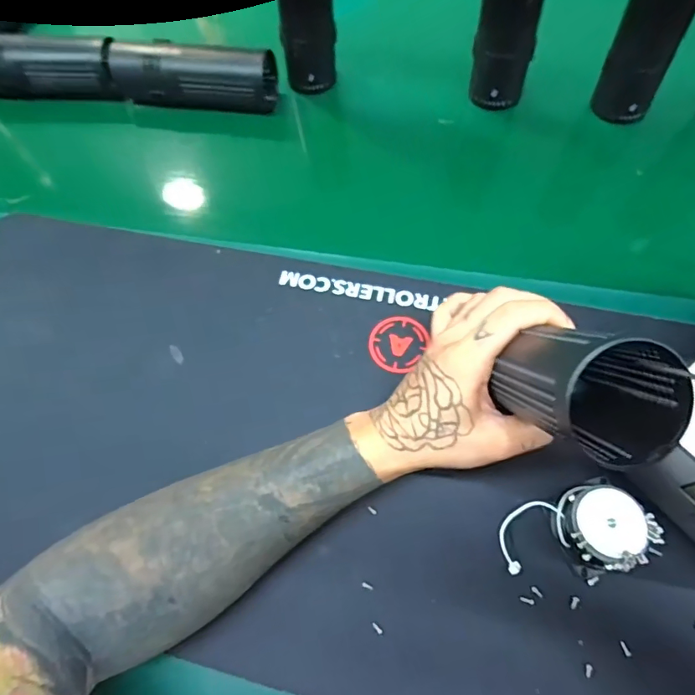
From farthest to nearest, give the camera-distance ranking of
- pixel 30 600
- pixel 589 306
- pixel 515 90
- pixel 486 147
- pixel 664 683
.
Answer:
pixel 486 147
pixel 515 90
pixel 589 306
pixel 664 683
pixel 30 600

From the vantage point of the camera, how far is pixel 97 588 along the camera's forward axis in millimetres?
244

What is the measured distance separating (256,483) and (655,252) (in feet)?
1.63

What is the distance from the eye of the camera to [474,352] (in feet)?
0.89

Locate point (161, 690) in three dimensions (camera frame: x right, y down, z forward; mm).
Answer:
(-115, 211, 295)

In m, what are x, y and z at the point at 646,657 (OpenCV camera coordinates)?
(0.176, 0.183, 0.283)

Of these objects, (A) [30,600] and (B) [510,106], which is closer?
(A) [30,600]

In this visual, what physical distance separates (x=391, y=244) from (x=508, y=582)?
0.40 meters

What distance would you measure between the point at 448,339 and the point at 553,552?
0.510ft

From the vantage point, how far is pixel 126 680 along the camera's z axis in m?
0.30

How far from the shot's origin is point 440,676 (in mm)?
285

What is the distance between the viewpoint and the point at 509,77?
478 millimetres

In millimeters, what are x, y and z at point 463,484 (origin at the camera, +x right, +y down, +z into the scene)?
(79, 93, 324)

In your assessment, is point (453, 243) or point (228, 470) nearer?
point (228, 470)

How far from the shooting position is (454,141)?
1.784 feet

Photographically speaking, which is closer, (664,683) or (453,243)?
(664,683)

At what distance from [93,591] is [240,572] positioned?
2.95 inches

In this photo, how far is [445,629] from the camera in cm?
29.6

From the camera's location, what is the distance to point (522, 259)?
568mm

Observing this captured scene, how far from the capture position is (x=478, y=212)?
0.57m

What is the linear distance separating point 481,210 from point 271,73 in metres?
0.28

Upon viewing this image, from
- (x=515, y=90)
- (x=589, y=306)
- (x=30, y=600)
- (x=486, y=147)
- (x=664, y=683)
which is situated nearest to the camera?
(x=30, y=600)

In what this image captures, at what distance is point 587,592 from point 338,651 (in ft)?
0.52
